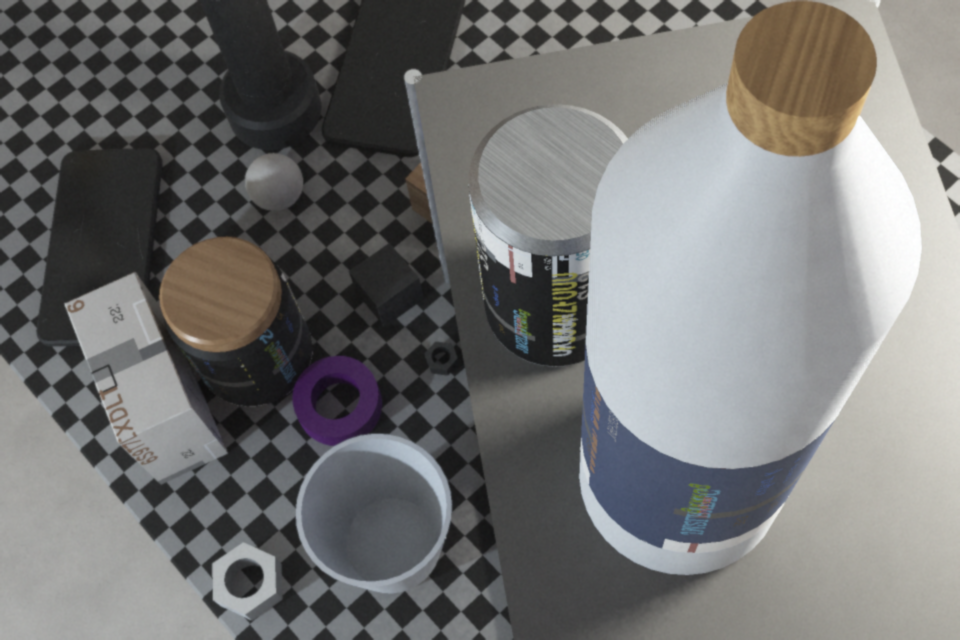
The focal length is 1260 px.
1. Please identify which of the nut @ (441,349) and the can @ (539,226) is nearest the camera. Answer in a sentence.
Comparing the nut @ (441,349) and the can @ (539,226), the smaller distance from the camera belongs to the can.
2. Please compare the bottle @ (738,292) and the spot at (16,154) and say which is nearer to the camera. Answer in a sentence.
Between the bottle @ (738,292) and the spot at (16,154), the lens is nearest to the bottle @ (738,292).
3. what's the real distance the can @ (539,226) to the box @ (144,380)
In millimeters, please. No need to be exact. Answer in a sentence.
Between the can @ (539,226) and the box @ (144,380), the distance is 366 mm.
4. depth check: the spot at (493,416) vs the spot at (227,385), which is farther
Answer in a sentence.
For the spot at (493,416) versus the spot at (227,385), the deeper object is the spot at (227,385).
5. Any idea how far the bottle @ (738,292) is from the nut @ (441,349)? In millimeters, please. No need to be exact. Answer in a sentence.
Between the bottle @ (738,292) and the nut @ (441,349), the distance is 538 mm.
6. If I drew a straight line from the spot at (444,299) to the spot at (267,194), how long would it be? In millimeters, please. No need to be exact. Answer in a sentence.
A string stretched from the spot at (444,299) to the spot at (267,194) would measure 141 mm.
